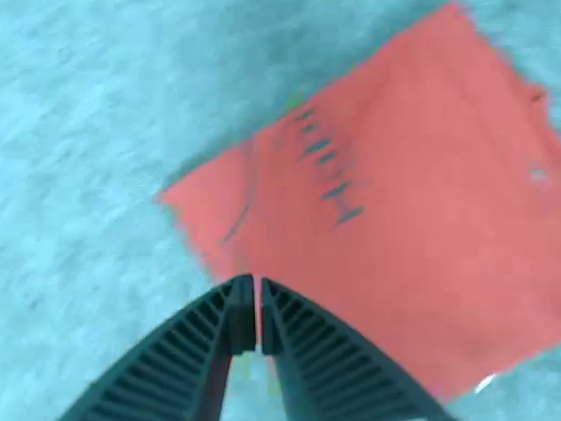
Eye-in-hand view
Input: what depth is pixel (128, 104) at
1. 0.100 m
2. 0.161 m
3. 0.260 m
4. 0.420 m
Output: 3
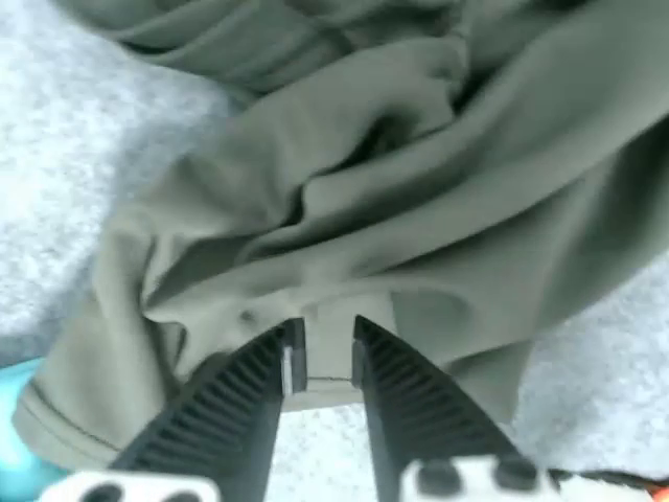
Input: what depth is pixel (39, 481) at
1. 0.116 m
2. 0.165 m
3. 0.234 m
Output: 2
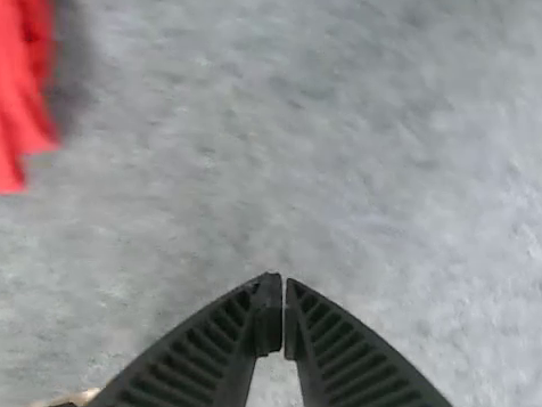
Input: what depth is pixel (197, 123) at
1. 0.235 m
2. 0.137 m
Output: 1
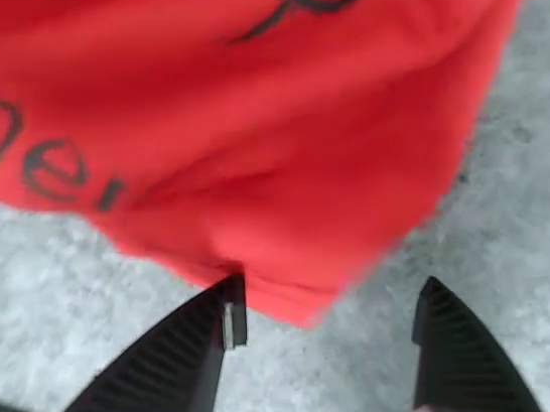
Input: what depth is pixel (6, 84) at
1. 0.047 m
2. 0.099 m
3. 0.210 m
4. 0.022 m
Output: 2
